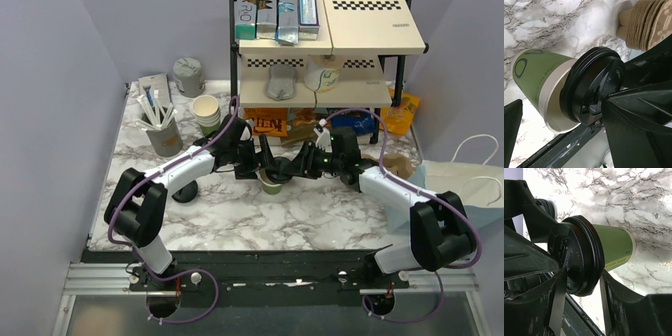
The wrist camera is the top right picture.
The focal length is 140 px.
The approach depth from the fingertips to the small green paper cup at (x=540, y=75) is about 2.0 centimeters.
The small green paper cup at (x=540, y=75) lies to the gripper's left.
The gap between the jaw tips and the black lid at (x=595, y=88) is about 4.0 centimeters.
